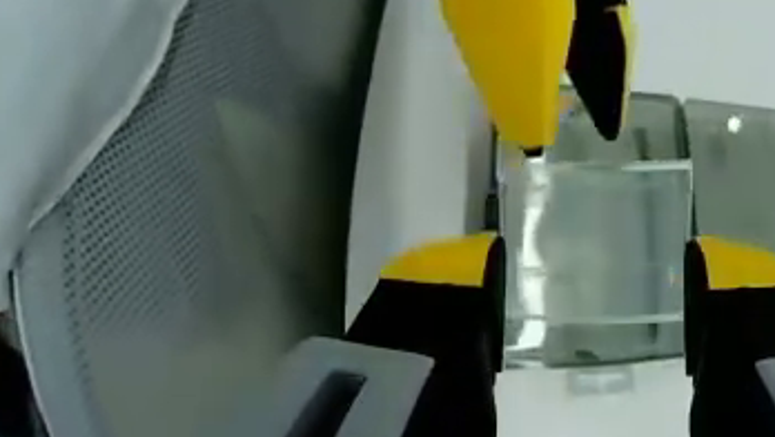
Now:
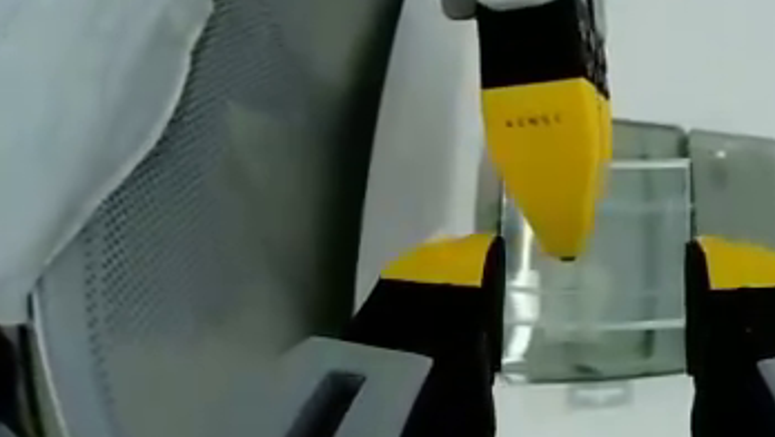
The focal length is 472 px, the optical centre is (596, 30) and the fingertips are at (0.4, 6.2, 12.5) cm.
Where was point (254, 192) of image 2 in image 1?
[245, 189]
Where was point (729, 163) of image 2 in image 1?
[728, 137]
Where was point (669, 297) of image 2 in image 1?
[671, 276]
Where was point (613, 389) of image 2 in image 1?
[614, 373]
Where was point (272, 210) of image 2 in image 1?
[261, 205]
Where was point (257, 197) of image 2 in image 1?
[247, 194]
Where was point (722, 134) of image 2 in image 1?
[719, 104]
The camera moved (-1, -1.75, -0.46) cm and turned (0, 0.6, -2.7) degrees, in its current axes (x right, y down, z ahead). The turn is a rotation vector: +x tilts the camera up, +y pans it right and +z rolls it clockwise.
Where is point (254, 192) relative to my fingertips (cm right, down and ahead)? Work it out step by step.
In image 1: (245, 189)
Lens distortion: too large to triangulate
Depth by eye ≈ 18.1 cm
Right of the camera ≈ -17.2 cm
Down from the camera ≈ 8.1 cm
Offset = (right, down, depth) − fingertips = (-17.2, 8.1, 18.1) − (0.4, 6.2, 12.5) = (-17.6, 1.9, 5.6) cm
Between the fingers? no
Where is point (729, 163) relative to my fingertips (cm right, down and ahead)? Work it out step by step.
In image 1: (728, 137)
Lens distortion: too large to triangulate
Depth by eye ≈ 32.0 cm
Right of the camera ≈ 9.5 cm
Down from the camera ≈ 9.6 cm
Offset = (right, down, depth) − fingertips = (9.5, 9.6, 32.0) − (0.4, 6.2, 12.5) = (9.1, 3.4, 19.5) cm
Between the fingers? no
